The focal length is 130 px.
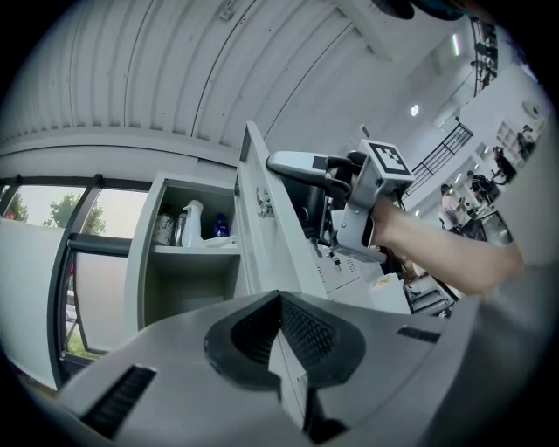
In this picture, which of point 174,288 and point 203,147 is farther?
point 203,147

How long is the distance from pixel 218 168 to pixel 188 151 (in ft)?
1.131

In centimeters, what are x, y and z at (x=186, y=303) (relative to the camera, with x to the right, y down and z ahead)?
(-40.9, 35.1, 47.0)

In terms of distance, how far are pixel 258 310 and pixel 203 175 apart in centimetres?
128.7

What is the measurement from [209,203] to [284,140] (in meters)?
1.339

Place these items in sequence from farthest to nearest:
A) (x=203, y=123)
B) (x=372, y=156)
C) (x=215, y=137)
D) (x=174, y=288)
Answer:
(x=215, y=137) → (x=203, y=123) → (x=174, y=288) → (x=372, y=156)

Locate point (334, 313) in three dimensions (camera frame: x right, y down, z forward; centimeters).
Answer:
(3.4, 5.2, 6.6)

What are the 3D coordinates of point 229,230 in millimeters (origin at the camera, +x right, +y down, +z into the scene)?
(-214, 25, 560)

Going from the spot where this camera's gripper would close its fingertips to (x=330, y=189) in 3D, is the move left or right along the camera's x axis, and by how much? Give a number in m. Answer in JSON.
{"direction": "right", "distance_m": 0.059}

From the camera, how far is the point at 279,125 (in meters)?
1.229

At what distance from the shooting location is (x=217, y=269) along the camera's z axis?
0.486 m

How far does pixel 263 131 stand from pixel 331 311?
5.254ft

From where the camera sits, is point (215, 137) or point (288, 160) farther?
point (215, 137)

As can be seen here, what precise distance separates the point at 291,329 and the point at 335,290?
460 mm

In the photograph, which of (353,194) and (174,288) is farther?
(174,288)

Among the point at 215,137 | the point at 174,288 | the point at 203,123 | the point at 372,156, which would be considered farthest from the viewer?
the point at 215,137

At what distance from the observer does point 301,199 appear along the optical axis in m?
0.189

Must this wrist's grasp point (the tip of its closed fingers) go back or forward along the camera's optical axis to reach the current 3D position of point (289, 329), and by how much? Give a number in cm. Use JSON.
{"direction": "back", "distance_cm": 1.9}

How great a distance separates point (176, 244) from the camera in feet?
1.185

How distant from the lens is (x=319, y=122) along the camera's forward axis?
1.271m

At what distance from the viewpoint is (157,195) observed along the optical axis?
0.968ft

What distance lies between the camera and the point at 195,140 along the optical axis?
105.5 cm

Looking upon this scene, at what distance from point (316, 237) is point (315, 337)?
5.50 inches

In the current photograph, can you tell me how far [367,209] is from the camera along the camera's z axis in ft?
0.429

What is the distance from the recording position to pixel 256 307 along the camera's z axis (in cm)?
8.0

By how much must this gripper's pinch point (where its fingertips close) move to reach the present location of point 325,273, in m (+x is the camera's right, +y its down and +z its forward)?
(0.177, 0.136, 0.371)

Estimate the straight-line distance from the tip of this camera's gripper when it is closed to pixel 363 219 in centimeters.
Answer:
10.7
